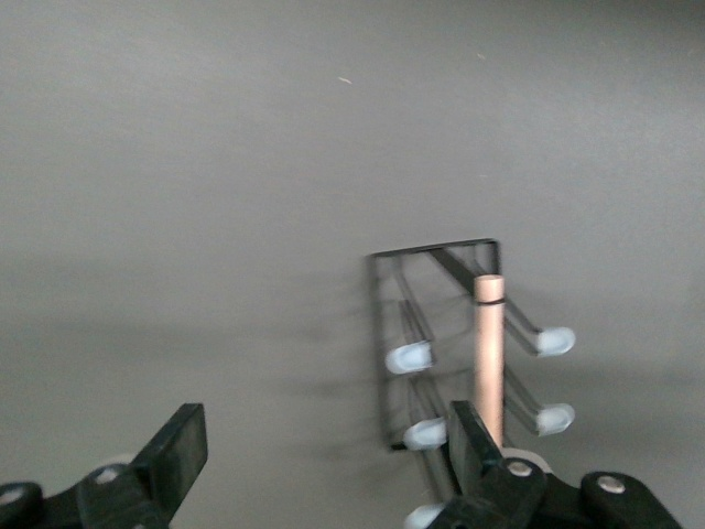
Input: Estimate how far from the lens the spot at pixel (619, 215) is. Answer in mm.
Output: Close to 441 millimeters.
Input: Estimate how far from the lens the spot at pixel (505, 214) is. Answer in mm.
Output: Close to 436 millimeters.
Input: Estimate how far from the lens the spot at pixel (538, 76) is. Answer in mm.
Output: Close to 409 millimeters.
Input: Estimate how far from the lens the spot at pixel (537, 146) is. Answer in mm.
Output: Close to 423 millimeters.
